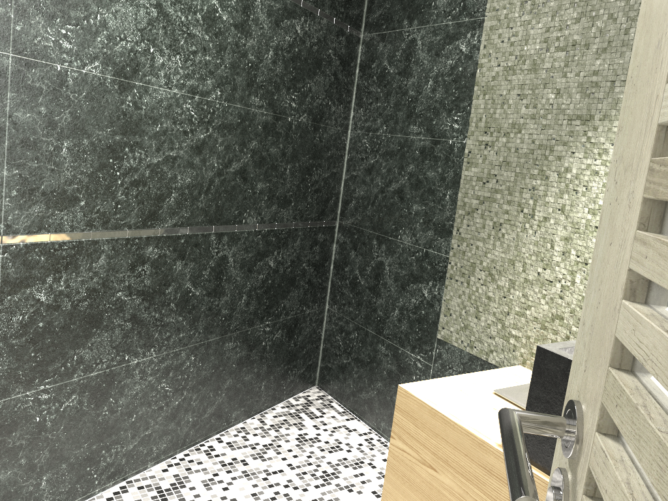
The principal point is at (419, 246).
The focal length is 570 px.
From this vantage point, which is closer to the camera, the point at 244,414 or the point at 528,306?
the point at 528,306

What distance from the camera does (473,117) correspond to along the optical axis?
2.63 metres

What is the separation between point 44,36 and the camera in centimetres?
177

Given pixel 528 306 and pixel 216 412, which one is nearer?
pixel 528 306

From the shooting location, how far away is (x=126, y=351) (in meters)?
2.28

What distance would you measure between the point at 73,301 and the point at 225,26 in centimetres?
126

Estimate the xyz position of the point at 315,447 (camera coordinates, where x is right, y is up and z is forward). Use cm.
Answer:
(-53, -102, 290)

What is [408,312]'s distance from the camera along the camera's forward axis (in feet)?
9.73

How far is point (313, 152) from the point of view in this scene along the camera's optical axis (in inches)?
124

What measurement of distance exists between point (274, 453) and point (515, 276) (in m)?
1.48

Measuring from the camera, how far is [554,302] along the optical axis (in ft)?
7.38

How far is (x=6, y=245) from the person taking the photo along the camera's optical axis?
1783 mm

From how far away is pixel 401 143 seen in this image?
3050 mm

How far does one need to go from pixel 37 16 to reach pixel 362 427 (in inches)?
94.6

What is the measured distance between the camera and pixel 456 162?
2.71 metres

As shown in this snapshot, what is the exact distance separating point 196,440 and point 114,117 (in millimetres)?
1569

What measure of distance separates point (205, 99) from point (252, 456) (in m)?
1.66

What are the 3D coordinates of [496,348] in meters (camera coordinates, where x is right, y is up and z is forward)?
(0.34, -0.44, 2.48)

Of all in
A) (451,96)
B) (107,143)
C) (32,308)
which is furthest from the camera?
(451,96)

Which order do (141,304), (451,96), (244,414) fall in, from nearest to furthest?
(141,304) < (451,96) < (244,414)

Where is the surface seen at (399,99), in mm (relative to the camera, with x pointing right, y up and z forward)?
(-107, 791, 3072)

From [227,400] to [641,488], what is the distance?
277 cm

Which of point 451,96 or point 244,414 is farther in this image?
point 244,414
